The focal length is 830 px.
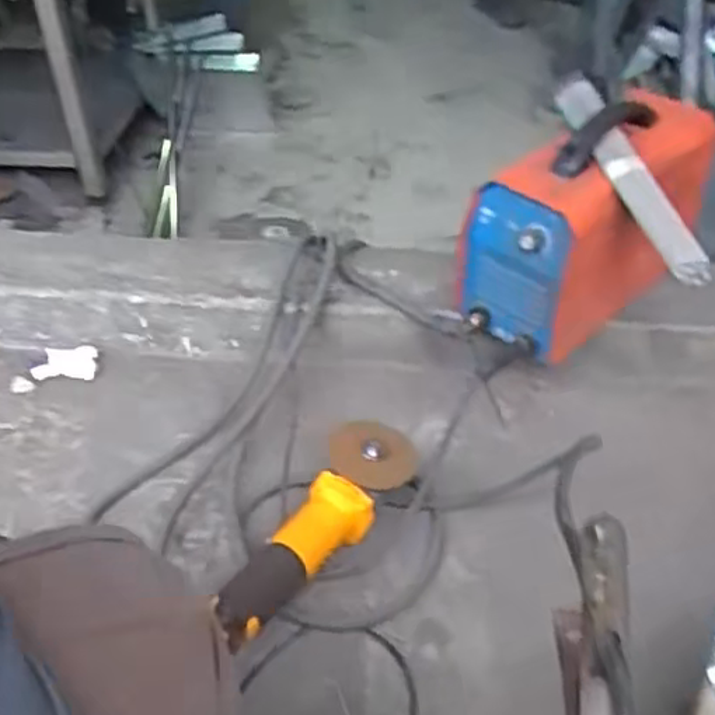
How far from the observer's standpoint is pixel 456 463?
1018 mm

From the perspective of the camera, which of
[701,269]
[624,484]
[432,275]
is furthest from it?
[432,275]

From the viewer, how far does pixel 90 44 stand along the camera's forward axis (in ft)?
7.684

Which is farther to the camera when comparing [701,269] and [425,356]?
[425,356]

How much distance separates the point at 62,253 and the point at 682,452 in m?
0.847

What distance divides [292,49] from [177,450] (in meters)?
2.042

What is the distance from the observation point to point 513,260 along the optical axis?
0.928 meters

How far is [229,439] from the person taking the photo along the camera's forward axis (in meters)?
1.041

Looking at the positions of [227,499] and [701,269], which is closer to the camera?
[701,269]

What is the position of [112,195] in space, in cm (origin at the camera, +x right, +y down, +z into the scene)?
(-58.3, -38.7, 199.0)

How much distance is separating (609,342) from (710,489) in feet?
0.691

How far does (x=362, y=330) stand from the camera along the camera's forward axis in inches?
42.37

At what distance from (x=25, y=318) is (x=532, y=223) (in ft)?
2.267

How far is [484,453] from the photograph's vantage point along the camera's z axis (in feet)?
3.274

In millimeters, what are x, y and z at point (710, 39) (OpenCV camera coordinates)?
(728, -656, 1679)

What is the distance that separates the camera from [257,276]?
112.9cm

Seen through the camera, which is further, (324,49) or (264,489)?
(324,49)

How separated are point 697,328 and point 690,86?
61.1cm

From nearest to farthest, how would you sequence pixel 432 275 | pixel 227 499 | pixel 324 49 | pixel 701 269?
1. pixel 701 269
2. pixel 227 499
3. pixel 432 275
4. pixel 324 49

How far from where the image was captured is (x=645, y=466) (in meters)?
0.936

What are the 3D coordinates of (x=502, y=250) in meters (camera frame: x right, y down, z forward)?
(0.167, -0.123, 0.941)

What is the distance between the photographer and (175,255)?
1180mm

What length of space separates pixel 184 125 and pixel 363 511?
62.42 inches
